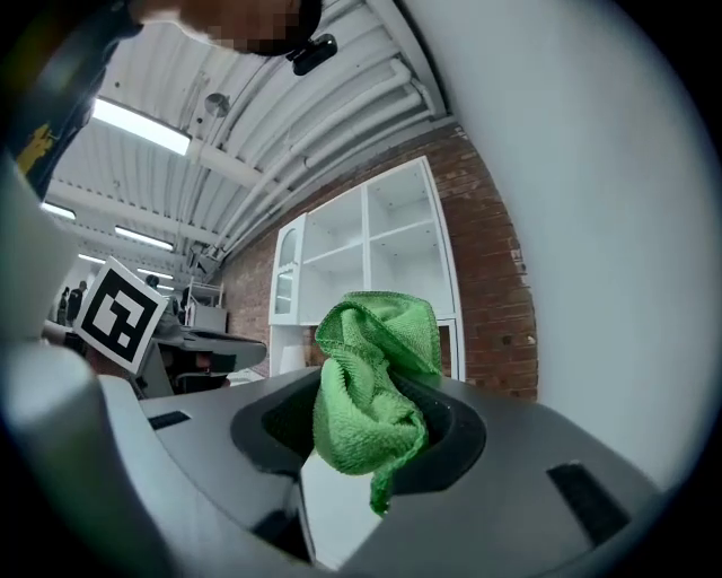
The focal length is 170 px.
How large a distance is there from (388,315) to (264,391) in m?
0.082

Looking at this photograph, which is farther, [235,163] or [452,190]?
[235,163]

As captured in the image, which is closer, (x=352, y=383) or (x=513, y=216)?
(x=352, y=383)

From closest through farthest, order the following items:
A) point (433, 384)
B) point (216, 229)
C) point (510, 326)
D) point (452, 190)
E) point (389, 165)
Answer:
point (433, 384) < point (510, 326) < point (452, 190) < point (389, 165) < point (216, 229)

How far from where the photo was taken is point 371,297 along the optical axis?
0.378ft

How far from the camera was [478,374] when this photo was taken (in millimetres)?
596

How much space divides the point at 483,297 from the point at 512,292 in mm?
131

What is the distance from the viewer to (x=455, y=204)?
79.2 centimetres

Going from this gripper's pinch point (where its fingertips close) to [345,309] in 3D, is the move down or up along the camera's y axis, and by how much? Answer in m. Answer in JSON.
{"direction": "up", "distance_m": 0.037}

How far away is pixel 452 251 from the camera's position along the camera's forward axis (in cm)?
76.6

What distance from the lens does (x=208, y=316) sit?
2100 millimetres

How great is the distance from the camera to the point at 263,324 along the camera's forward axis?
63.97 inches

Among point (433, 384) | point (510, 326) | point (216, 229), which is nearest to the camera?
point (433, 384)

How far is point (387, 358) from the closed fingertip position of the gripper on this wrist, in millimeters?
25

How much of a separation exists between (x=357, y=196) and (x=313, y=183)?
0.952 meters

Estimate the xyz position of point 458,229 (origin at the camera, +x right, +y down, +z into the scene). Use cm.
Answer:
(48.8, -27.9, 76.5)

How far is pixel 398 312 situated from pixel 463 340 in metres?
0.425

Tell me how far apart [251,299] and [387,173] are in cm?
207.3

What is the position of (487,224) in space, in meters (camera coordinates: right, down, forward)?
(0.611, -0.296, 0.685)

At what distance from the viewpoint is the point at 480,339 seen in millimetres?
627

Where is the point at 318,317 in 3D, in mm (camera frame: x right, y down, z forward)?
(-240, 183, 927)

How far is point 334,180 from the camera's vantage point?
143.1 centimetres

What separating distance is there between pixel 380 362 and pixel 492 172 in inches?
42.77

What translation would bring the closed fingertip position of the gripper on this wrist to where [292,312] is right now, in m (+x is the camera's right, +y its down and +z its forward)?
(-0.347, 0.086, 0.728)

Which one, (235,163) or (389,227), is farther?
(235,163)

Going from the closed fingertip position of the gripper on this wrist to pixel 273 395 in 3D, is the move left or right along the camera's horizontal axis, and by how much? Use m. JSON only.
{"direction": "left", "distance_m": 0.033}

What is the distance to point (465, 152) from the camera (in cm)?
78.7
